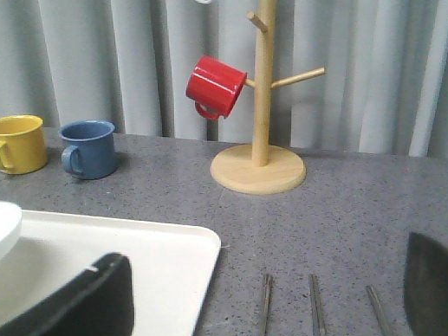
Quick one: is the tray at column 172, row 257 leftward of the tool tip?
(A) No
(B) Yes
B

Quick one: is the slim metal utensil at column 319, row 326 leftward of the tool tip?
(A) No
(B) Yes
A

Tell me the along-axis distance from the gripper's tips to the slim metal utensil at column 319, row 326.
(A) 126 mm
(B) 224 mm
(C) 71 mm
B

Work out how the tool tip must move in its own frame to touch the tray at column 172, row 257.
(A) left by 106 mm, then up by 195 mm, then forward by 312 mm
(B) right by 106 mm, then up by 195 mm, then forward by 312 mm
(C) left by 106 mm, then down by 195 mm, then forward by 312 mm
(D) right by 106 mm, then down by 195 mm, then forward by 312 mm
C

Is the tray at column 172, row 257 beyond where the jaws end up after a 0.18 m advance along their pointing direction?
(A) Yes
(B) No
A

